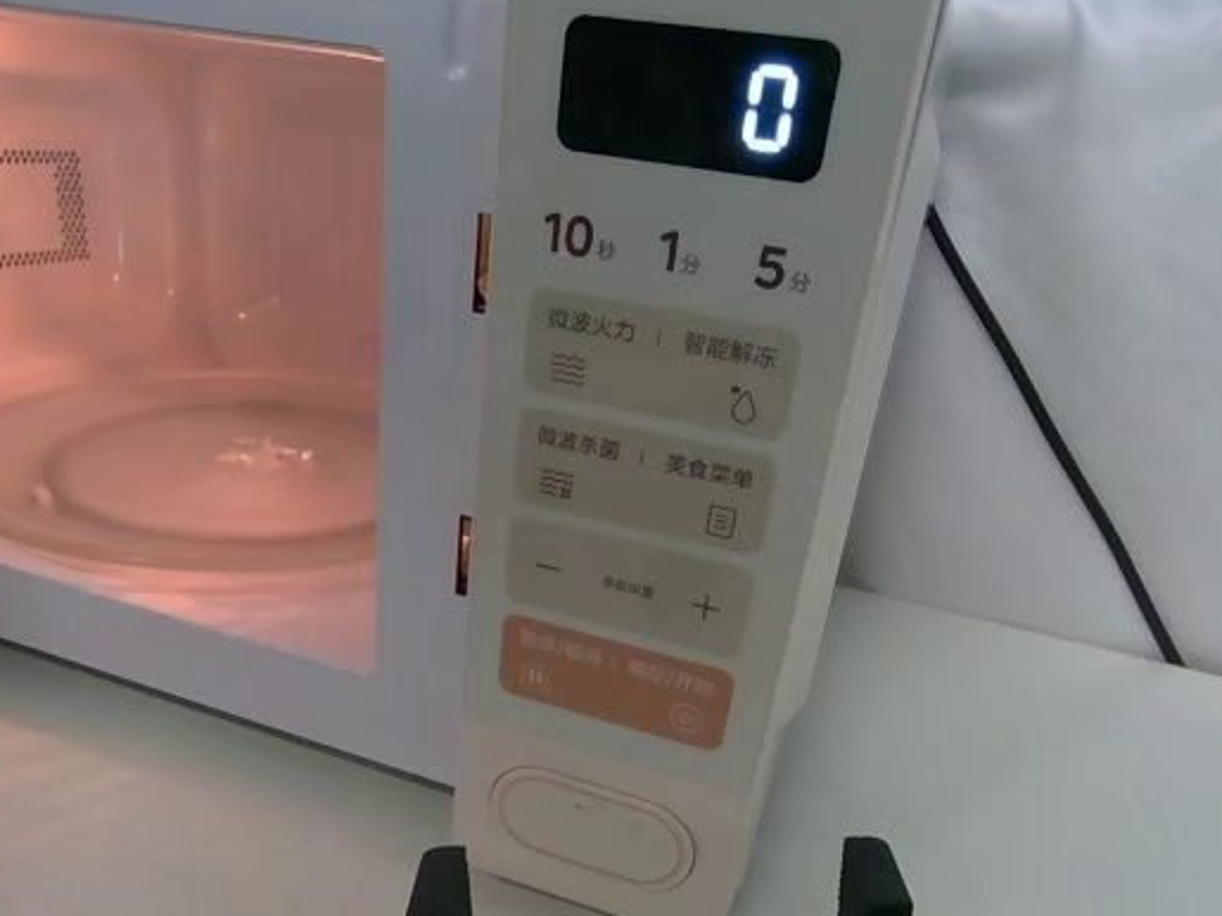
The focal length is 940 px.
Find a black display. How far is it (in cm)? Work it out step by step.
Location: (696, 98)
Endpoints: (561, 82), (830, 113)
Apparent span = sqrt((830 - 561)**2 + (113 - 82)**2) = 271 px
True span ~ 5.2 cm
Depth = focal length * true span / apparent span = 940 * 5.2 / 271 = 18.0 cm
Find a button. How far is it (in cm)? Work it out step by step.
Location: (592, 827)
Endpoints: (492, 792), (693, 862)
Apparent span = sqrt((693 - 492)**2 + (862 - 792)**2) = 213 px
True span ~ 5.7 cm
Depth = focal length * true span / apparent span = 940 * 5.7 / 213 = 25.2 cm
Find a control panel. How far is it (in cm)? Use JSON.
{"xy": [684, 461], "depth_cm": 20.1}
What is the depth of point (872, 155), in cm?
16.9
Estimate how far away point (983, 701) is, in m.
0.415
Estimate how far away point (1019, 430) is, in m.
0.458
